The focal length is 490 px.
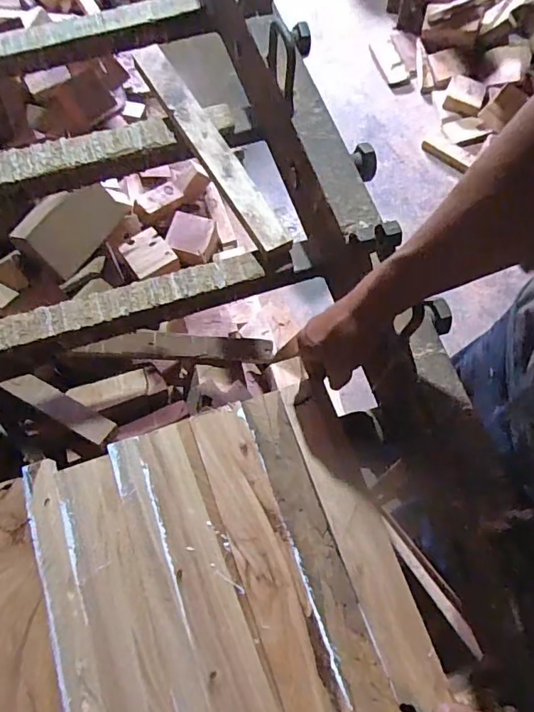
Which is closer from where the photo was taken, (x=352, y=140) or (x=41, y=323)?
(x=41, y=323)

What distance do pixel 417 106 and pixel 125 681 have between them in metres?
1.914

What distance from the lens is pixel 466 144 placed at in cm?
171.0

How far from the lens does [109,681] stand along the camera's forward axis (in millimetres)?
455

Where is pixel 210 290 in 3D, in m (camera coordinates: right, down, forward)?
(-0.073, -0.083, 0.639)

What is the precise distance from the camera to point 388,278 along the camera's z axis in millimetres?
432

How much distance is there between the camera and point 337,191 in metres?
0.612

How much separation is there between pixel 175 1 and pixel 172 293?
1.787ft

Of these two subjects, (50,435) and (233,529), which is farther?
(50,435)

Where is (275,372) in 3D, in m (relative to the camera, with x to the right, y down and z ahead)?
(0.024, 0.045, 1.299)

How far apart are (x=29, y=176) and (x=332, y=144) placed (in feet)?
1.370

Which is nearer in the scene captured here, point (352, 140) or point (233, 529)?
point (233, 529)

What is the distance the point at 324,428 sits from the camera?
552mm

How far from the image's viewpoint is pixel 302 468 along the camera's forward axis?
53.5 cm

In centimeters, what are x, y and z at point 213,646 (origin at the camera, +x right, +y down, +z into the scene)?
(-5.3, 28.5, 47.0)

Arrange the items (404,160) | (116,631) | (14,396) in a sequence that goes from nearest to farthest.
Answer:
(116,631), (14,396), (404,160)

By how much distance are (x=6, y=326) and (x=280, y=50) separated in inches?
19.39

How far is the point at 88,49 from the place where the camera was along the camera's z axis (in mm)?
829

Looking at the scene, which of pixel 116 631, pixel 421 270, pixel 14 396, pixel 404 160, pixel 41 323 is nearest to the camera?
pixel 421 270

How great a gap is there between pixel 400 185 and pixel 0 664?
5.368 ft

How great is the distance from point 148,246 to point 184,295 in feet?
2.306

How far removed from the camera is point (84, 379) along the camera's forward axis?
1.083 meters

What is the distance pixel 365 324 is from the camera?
48.4 cm
